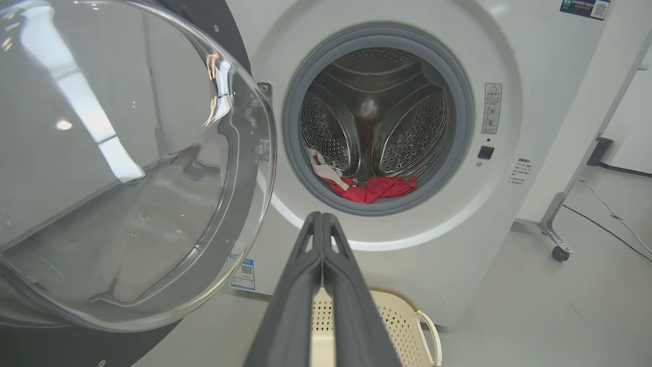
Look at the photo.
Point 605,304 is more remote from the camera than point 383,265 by 242 millimetres.
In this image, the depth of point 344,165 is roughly 546 millimetres.
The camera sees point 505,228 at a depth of 470 millimetres.
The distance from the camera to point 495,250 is 495 millimetres.
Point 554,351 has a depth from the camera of 617 millimetres.
